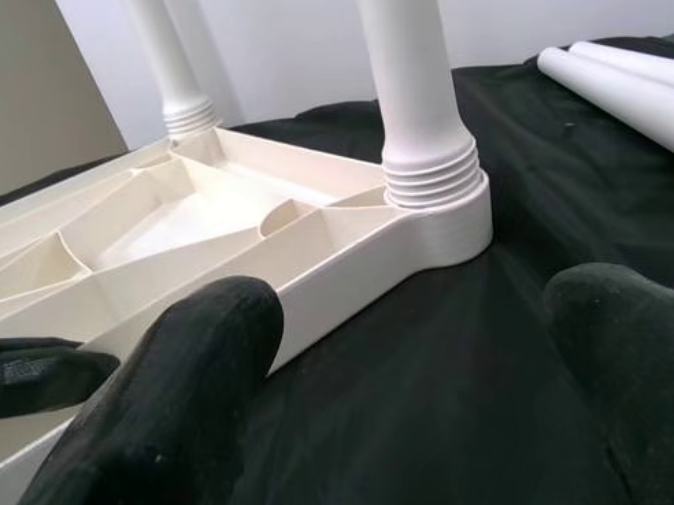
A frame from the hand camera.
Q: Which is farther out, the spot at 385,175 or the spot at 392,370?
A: That would be the spot at 385,175.
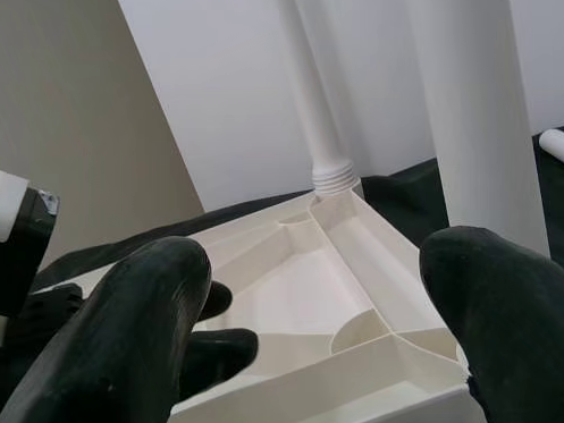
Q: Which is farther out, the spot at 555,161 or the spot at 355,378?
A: That would be the spot at 555,161.
